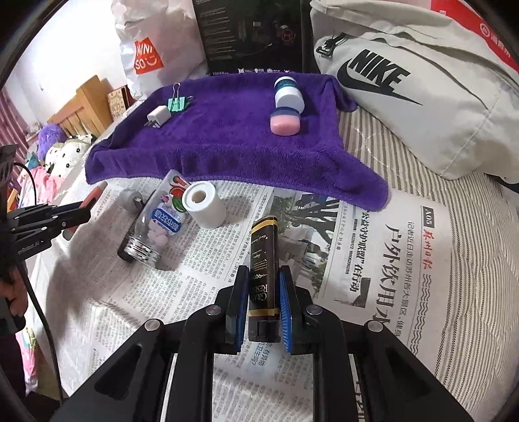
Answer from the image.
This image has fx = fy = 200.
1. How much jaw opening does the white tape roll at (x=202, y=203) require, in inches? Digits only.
1.0
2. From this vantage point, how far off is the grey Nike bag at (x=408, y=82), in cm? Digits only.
13.9
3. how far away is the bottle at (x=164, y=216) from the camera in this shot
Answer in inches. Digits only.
5.7
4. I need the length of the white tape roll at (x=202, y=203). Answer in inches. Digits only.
1.6
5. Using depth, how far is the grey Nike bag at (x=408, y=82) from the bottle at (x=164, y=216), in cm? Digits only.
28.4
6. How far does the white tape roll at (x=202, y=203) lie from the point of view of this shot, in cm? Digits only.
14.4
